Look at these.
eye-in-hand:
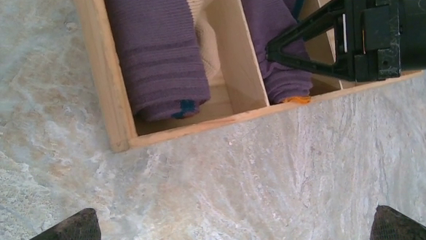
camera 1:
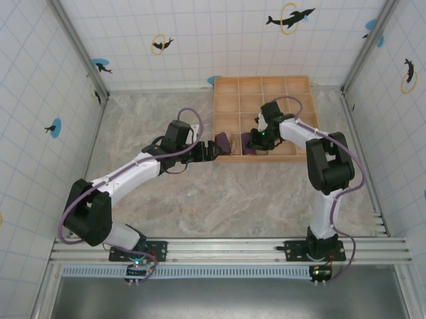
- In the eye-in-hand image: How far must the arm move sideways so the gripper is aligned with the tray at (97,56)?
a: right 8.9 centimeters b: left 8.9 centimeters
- b: left 8.9 centimeters
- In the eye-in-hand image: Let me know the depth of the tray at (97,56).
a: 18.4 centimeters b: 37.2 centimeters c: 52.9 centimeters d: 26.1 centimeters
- a: 18.4 centimeters
